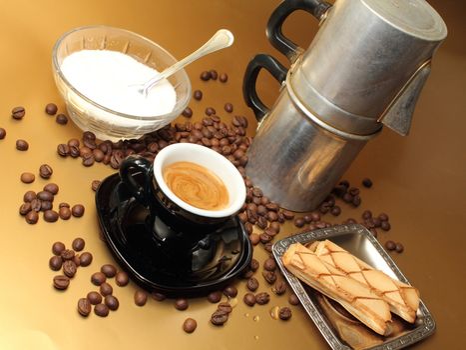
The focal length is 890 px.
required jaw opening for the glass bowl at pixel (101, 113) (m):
0.112
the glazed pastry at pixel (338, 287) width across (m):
0.021
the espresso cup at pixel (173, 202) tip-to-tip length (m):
0.088
